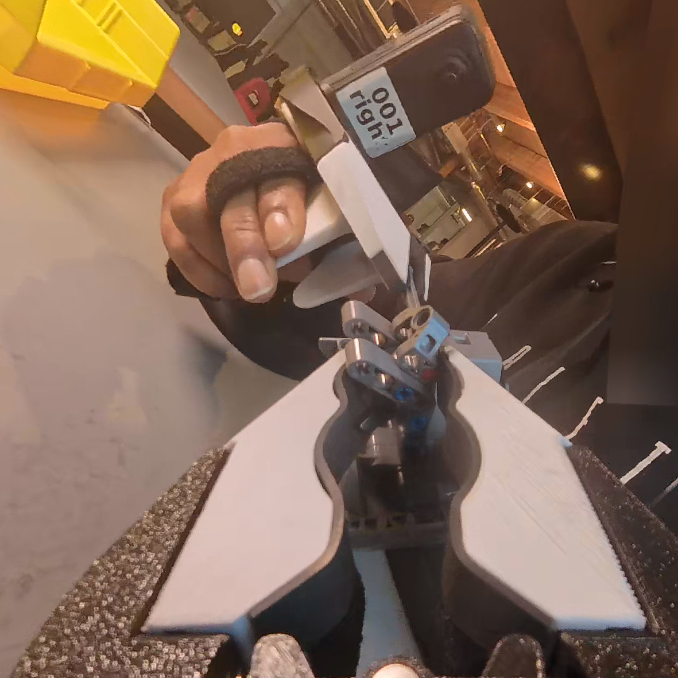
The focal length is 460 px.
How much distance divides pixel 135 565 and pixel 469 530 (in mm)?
52

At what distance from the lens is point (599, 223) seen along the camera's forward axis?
0.37 metres

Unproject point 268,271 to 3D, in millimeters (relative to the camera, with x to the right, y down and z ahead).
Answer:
(-25, -24, 190)

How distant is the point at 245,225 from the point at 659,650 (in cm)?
18.4

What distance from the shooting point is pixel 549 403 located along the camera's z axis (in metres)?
0.28

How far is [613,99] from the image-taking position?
3.94m

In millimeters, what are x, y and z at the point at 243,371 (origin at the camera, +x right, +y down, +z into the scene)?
(-59, 24, 320)

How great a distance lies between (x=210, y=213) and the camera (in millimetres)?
220

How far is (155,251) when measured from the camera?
356 mm

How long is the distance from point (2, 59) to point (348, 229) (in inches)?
10.08

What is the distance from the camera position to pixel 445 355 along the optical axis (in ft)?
0.40

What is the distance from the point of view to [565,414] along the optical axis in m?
0.27

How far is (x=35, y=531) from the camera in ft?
0.47

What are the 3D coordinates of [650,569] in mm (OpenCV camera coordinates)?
(47, 35, 60)

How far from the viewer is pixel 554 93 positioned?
13.790ft

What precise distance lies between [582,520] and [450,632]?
0.664 ft
